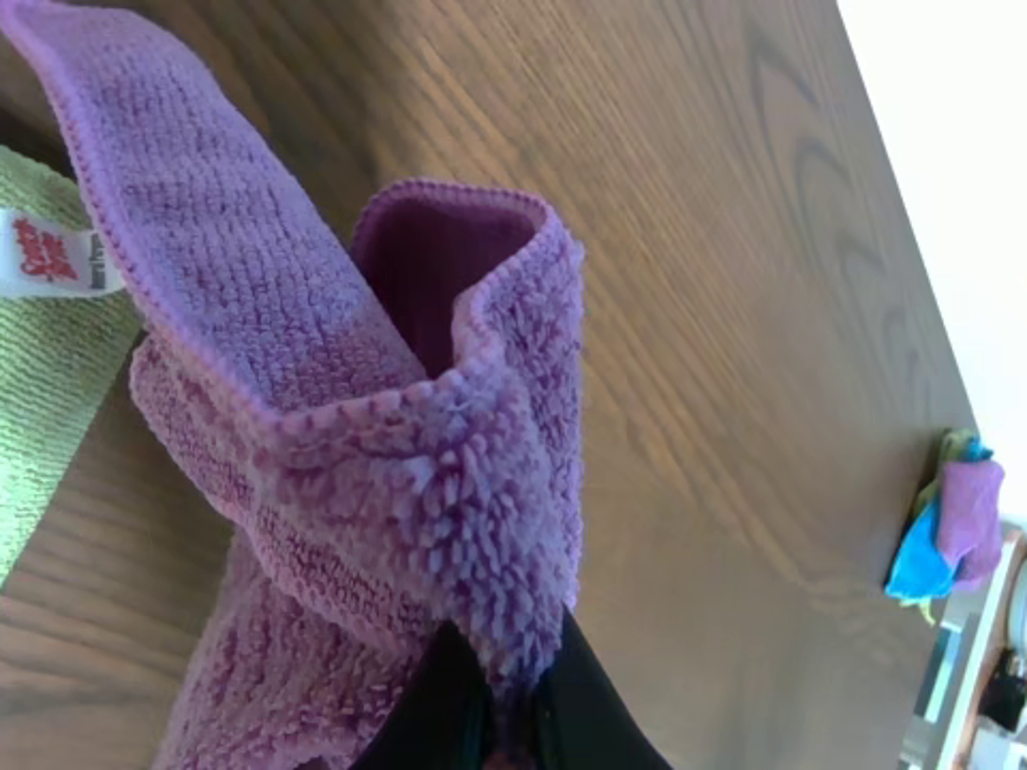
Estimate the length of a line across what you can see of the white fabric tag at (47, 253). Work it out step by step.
True span ≈ 1.8 cm
Opposite edges: (47, 219), (47, 298)
Span in pixels = 298 − 219 = 79 px
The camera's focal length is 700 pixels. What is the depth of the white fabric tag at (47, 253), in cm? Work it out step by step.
Depth = focal length × true span ÷ span in pixels = 700 × 1.8 ÷ 79 = 15.9 cm
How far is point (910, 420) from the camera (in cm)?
71.7
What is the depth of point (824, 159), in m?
0.492
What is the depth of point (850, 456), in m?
0.622
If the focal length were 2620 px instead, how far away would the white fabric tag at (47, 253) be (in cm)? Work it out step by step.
Depth = focal length × true span ÷ span in pixels = 2620 × 1.8 ÷ 79 = 59.7 cm
